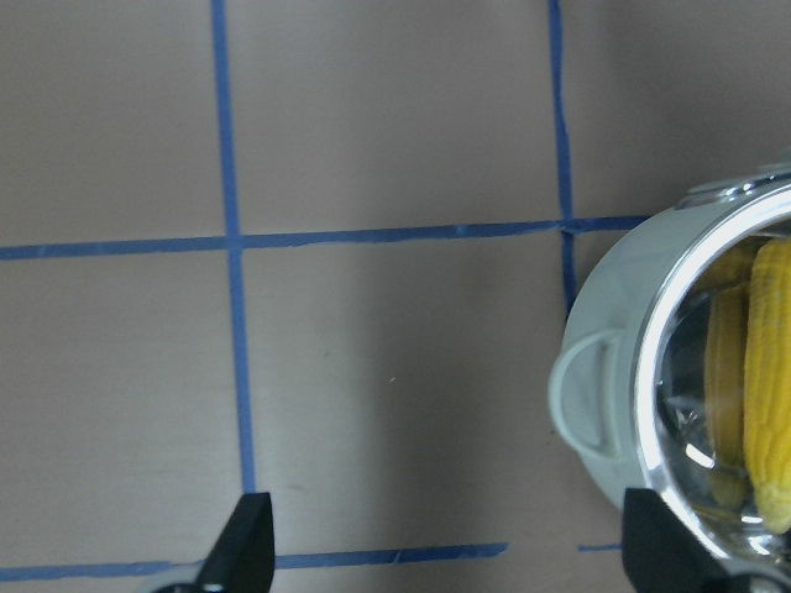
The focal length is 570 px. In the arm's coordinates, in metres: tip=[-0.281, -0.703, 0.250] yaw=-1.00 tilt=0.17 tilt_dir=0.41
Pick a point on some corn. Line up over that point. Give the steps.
Corn: at (768, 357)
Where the gripper would land: (410, 396)
Error right in the picture ≈ 0.211 m
Error up in the picture ≈ 0.027 m
Picture right, in the arm's axes = (cos(yaw), sin(yaw)) = (cos(-1.00), sin(-1.00)) = (0.540, -0.841)
Picture up, in the arm's axes = (-sin(yaw), cos(yaw)) = (0.841, 0.540)
Move = error right × picture right + error up × picture up = 0.211 × (0.540, -0.841) + 0.027 × (0.841, 0.540) = (0.137, -0.163) m
Goal = tip + move = (-0.281, -0.703) + (0.137, -0.163) = (-0.144, -0.866) m
Length of the move = √(0.137² + (-0.163)²) = 0.213 m
Already lined up (within 0.02 m)? 0.213 ≥ 0.02, so no
